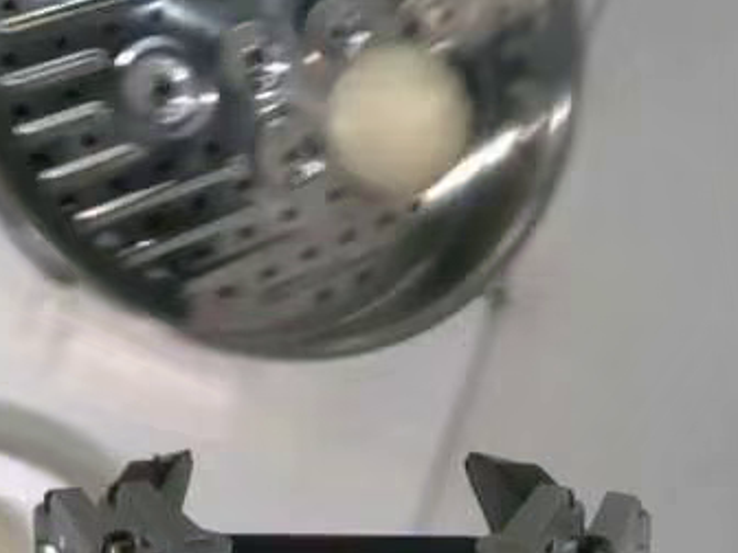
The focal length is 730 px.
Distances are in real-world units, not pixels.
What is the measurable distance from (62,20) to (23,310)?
0.199m

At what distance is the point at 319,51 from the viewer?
1.256ft

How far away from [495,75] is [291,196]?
0.383ft

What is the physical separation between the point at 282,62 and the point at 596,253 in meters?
0.378

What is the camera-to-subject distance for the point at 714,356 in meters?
0.706

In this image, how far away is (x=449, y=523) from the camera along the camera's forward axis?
0.570 metres

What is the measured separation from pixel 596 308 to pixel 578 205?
0.090 metres

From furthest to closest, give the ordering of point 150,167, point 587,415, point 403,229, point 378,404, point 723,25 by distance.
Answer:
point 723,25, point 587,415, point 378,404, point 403,229, point 150,167

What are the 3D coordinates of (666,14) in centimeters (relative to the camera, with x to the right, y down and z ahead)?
(26.9, -23.9, 69.9)

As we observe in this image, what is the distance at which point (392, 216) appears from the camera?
15.49 inches

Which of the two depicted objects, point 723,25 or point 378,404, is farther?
point 723,25

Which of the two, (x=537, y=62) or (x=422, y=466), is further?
(x=422, y=466)

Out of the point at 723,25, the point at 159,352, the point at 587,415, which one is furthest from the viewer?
the point at 723,25

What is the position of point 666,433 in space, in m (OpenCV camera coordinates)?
(0.265, 0.141, 0.675)

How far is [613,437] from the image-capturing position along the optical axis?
64.7 cm

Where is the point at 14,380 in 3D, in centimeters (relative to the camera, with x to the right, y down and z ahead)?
(-22.4, 6.6, 43.8)

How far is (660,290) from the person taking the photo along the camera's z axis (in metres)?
0.681

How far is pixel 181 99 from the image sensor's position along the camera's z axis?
0.351 meters

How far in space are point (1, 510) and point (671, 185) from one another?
611mm

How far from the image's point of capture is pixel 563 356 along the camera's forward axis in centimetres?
62.9

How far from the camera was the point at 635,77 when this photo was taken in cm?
68.0

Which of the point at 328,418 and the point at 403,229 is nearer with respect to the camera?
the point at 403,229

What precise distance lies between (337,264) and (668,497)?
1.489 ft
